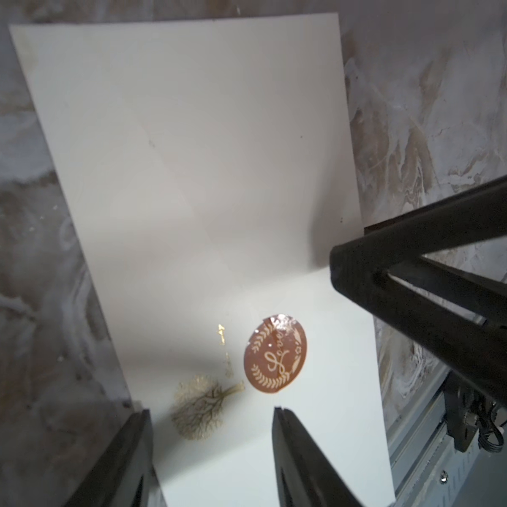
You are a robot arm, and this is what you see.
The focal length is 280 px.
### how far is the seal off the gripper centerline, left or right, in cm?
2.8 centimeters to the right

### am I lined up on the cream envelope to within 3 centimeters
Write 1 for yes and 0 for no.
0

### distance from camera to the cream envelope, in cm?
10.0 centimeters

### How far forward until the jaws are level with the seal, in cm?
3.3 centimeters

